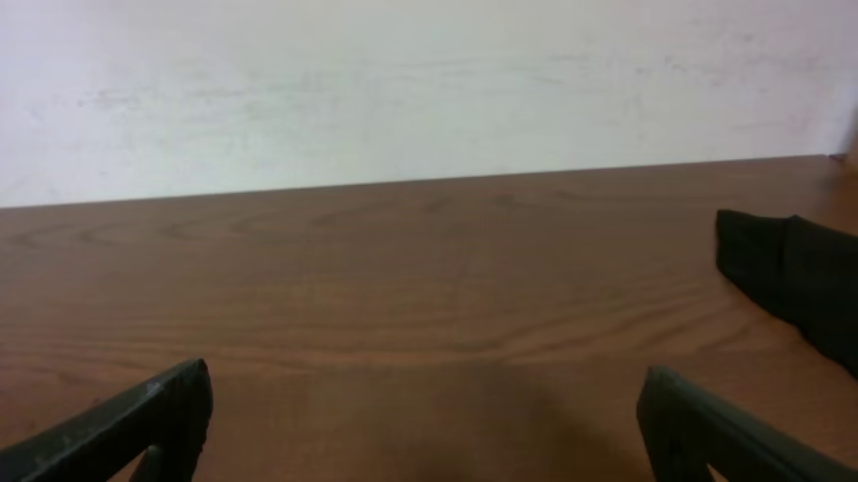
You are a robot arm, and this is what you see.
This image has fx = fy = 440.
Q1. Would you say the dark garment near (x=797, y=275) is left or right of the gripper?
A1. right

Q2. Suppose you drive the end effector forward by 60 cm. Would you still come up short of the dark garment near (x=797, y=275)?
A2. No.

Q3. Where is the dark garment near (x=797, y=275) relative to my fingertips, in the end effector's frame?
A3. 31.1 cm right, 10.7 cm down and 24.8 cm forward.

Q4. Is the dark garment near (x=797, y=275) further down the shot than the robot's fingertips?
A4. No.

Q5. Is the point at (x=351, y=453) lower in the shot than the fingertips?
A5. Yes.

